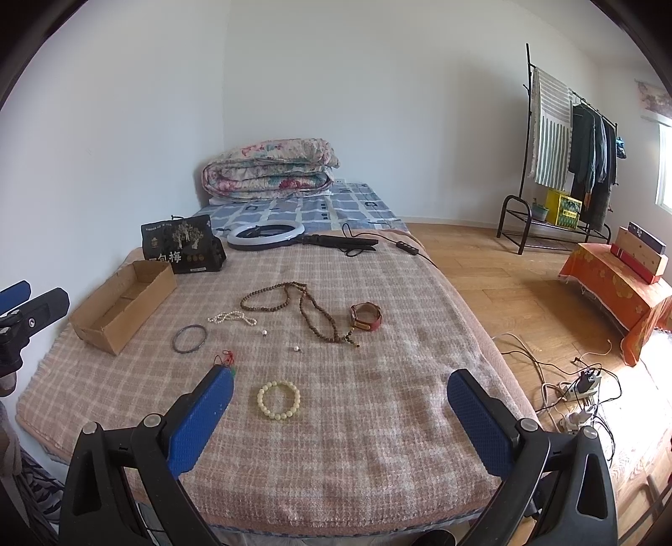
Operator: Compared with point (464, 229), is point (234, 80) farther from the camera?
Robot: no
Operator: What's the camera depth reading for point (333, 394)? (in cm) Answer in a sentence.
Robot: That's 32.1 cm.
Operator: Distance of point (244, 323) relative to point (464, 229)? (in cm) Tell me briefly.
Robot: Straight line: 192.3 cm.
